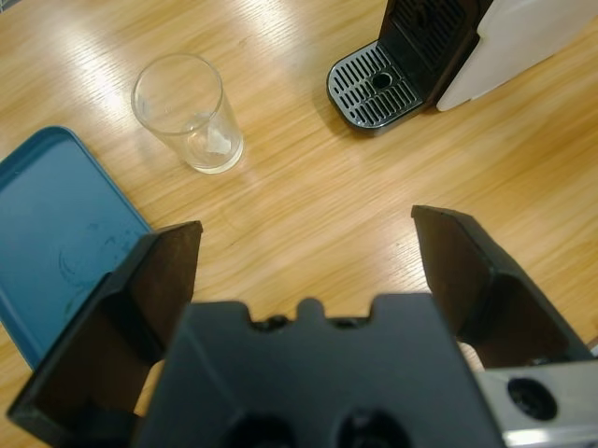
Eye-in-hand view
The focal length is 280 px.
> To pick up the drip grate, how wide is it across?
2.7 inches
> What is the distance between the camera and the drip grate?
10.6 inches
